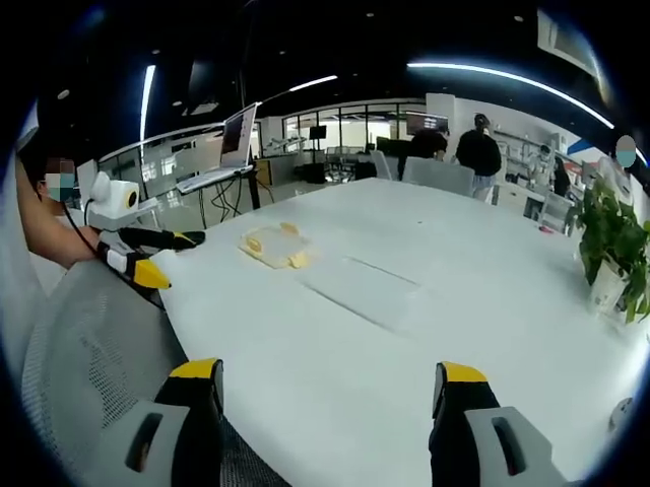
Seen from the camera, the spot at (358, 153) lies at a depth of 435.5 cm.
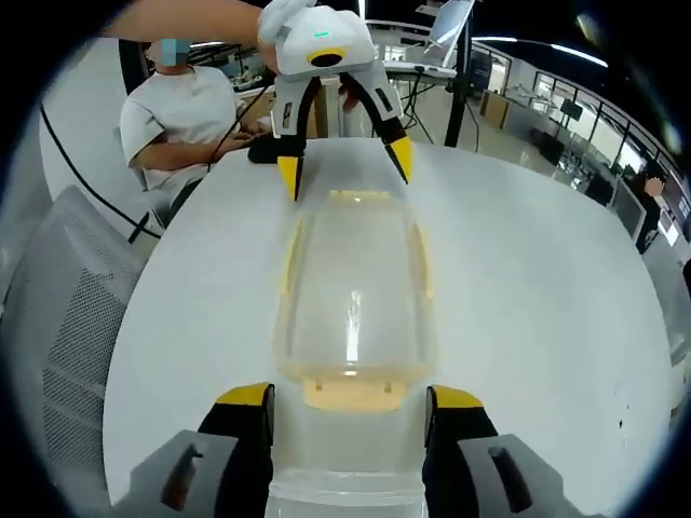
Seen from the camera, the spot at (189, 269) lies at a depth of 19.3 cm.
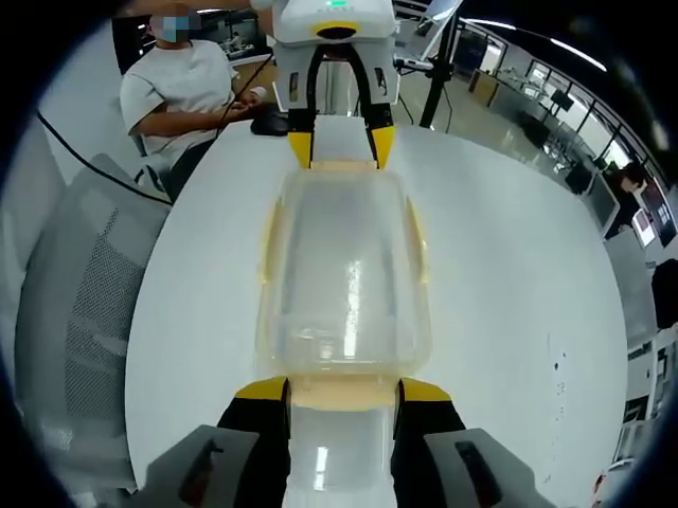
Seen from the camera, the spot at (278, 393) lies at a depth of 8.6 cm.
